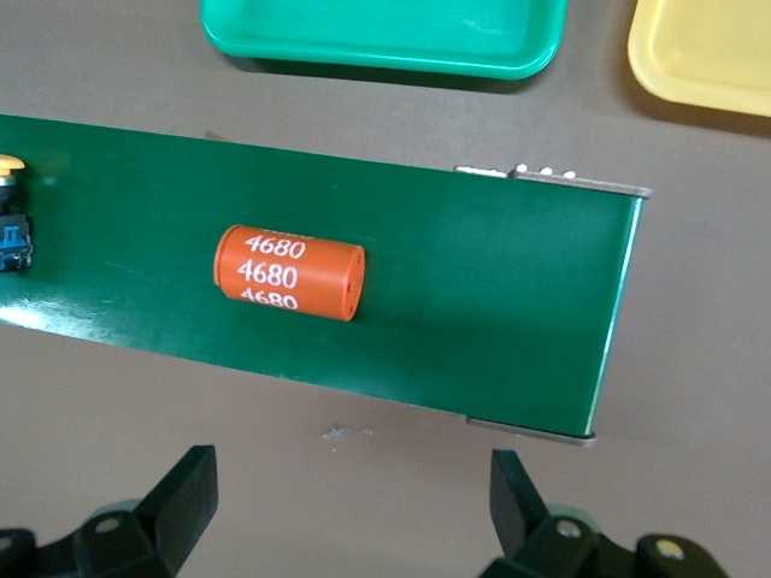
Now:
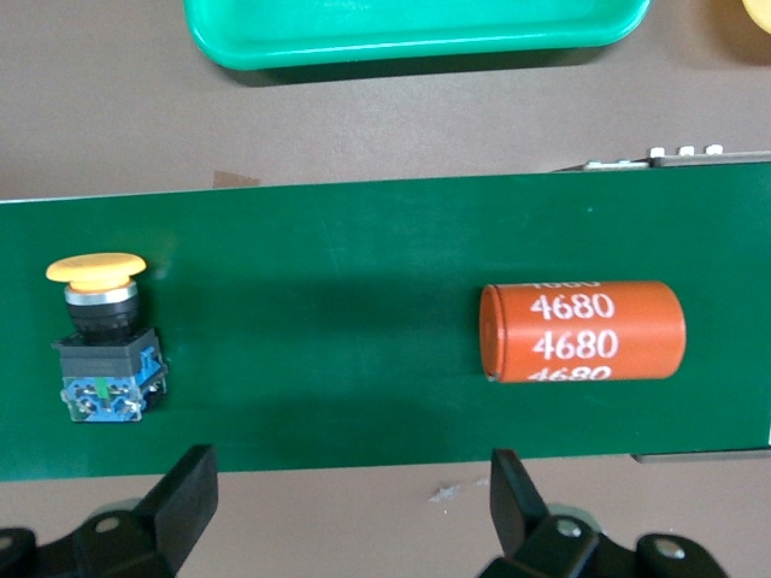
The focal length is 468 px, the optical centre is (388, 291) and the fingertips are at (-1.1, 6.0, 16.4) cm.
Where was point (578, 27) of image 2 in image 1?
[498, 62]
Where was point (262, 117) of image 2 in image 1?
[248, 95]
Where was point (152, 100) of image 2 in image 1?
[171, 70]
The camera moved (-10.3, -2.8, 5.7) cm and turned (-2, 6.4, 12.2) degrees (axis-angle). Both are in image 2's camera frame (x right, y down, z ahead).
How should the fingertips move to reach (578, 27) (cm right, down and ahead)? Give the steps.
Same point in image 1: (498, 62)
Lens distortion: small
Corrected for the turn = (498, 62) rotated by (2, -6.4, -12.2) degrees = (394, 32)
Disparity in x = 394 − 578 = -184 px
Pixels from centre = 394 − 388 = 6 px
Depth = (focal length × move right − pixels from centre × move ahead) ÷ disparity = (468 × (-10.3) − 6 × 5.7) ÷ (-184) = (-4820.4 − 34.2) ÷ (-184) = -4854.6 ÷ (-184) = 26.4 cm
Right of the camera ≈ 10.9 cm
Down from the camera ≈ -15.1 cm
Offset = (right, down, depth) − fingertips = (10.9, -15.1, 26.4) − (-1.1, 6.0, 16.4) = (12.0, -21.1, 10.0) cm
Between the fingers? no
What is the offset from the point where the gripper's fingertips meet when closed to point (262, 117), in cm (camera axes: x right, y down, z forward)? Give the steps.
Same point in image 1: (248, 95)
Lens distortion: small
Corrected for the turn = (248, 95) rotated by (2, -6.4, -12.2) degrees = (143, 108)
Disparity in x = 143 − 262 = -119 px
Pixels from centre = 143 − 388 = -245 px
Depth = (focal length × move right − pixels from centre × move ahead) ÷ disparity = (468 × (-10.3) − (-245) × 5.7) ÷ (-119) = (-4820.4 − (-1396.5)) ÷ (-119) = -3423.9 ÷ (-119) = 28.8 cm
Right of the camera = (x − centre x) × depth ÷ focal length = (262 − 388) × 28.8 ÷ 468 = -7.8 cm
Down from the camera = (y − centre y) × depth ÷ focal length = (117 − 291) × 28.8 ÷ 468 = -10.7 cm
Offset = (right, down, depth) − fingertips = (-7.8, -10.7, 28.8) − (-1.1, 6.0, 16.4) = (-6.7, -16.7, 12.4) cm
Between the fingers? no
